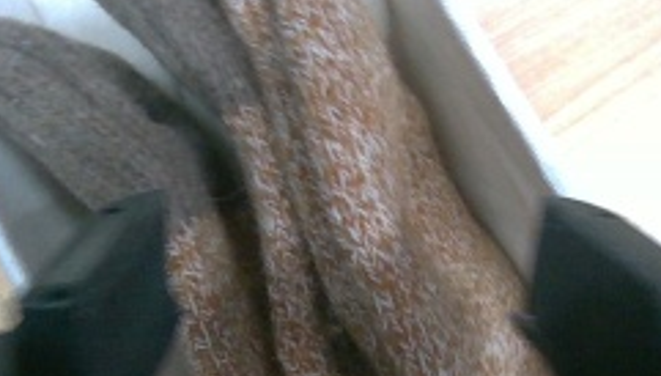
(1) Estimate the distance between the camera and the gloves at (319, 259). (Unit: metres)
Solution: 0.123
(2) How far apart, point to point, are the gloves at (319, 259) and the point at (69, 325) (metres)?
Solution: 0.065
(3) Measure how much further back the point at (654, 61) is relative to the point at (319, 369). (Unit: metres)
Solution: 0.097
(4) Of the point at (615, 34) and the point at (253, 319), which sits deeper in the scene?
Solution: point at (615, 34)
